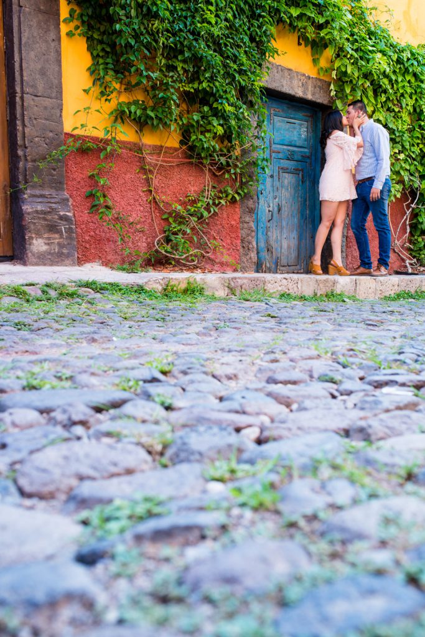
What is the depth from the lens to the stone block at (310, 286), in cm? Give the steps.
Edge pixels: (298, 285), (318, 285)
Real size across the line of sight ~ 21.5 cm
Size in pixels = 318 - 298 = 20 px
Focal length ~ 560 px
Depth = focal length * real size / size in pixels = 560 * 21.5 / 20 = 602.0 cm
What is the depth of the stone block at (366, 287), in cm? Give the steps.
Edge pixels: (365, 276), (365, 298)
Real size across the line of sight ~ 25.3 cm
Size in pixels = 298 - 276 = 22 px
Depth = focal length * real size / size in pixels = 560 * 25.3 / 22 = 644.0 cm
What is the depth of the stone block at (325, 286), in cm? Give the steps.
Edge pixels: (324, 274), (324, 295)
Real size across the line of sight ~ 22.1 cm
Size in pixels = 295 - 274 = 21 px
Depth = focal length * real size / size in pixels = 560 * 22.1 / 21 = 589.3 cm
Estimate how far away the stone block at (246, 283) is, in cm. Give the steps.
Edge pixels: (227, 286), (265, 281)
Real size across the line of sight ~ 36.7 cm
Size in pixels = sqrt((265 - 227)**2 + (286 - 281)**2) = 38 px
Depth = focal length * real size / size in pixels = 560 * 36.7 / 38 = 540.8 cm
